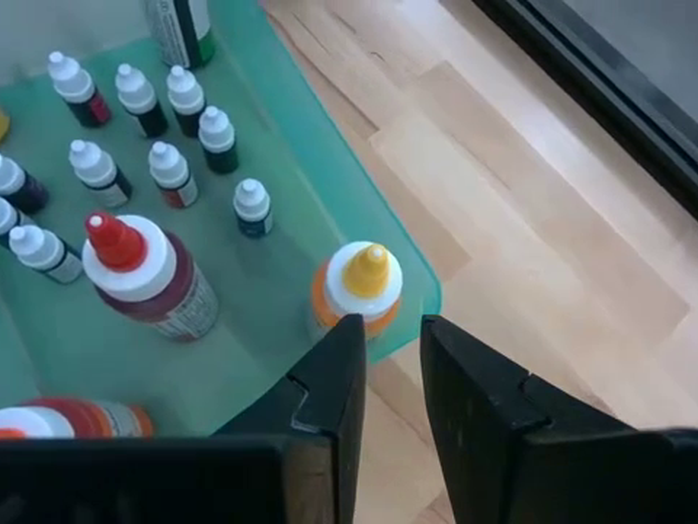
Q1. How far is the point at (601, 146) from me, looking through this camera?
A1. ~31.2 cm

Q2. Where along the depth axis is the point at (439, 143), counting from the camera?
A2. ~29.8 cm

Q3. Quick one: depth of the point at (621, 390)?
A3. ~26.3 cm

